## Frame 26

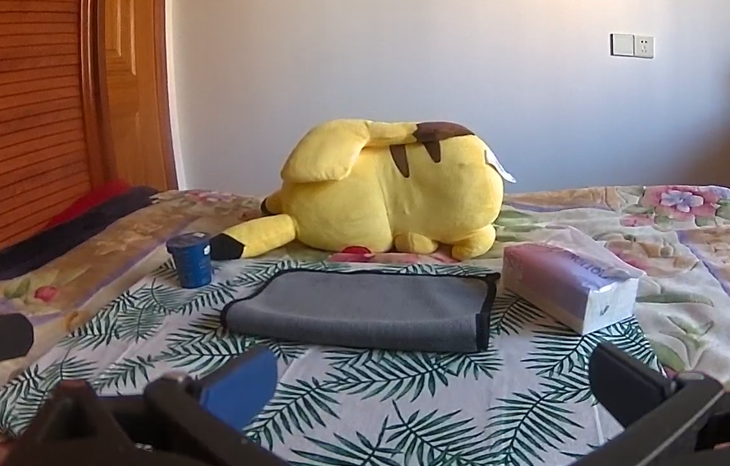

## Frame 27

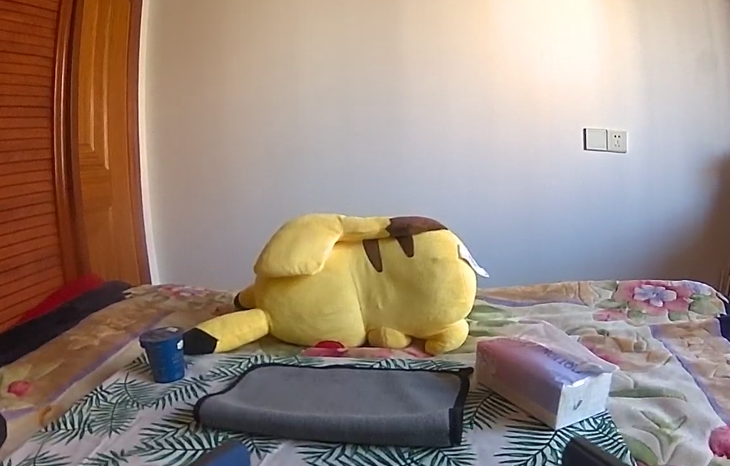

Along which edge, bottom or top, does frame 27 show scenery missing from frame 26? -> top
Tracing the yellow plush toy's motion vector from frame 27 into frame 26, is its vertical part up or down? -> up
